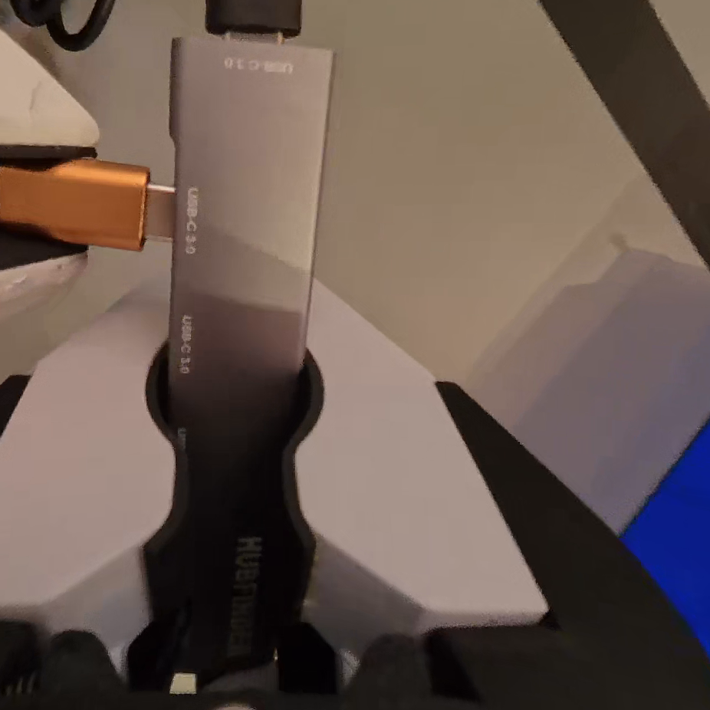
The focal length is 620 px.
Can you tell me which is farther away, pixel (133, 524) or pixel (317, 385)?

pixel (317, 385)

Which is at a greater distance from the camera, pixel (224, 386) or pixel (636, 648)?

pixel (224, 386)

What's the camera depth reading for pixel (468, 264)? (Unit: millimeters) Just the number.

263

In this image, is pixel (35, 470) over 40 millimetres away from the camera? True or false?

True

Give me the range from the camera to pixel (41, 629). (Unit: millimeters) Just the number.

59

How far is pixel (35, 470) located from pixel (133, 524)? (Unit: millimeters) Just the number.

16

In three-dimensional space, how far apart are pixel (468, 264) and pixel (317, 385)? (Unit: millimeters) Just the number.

180

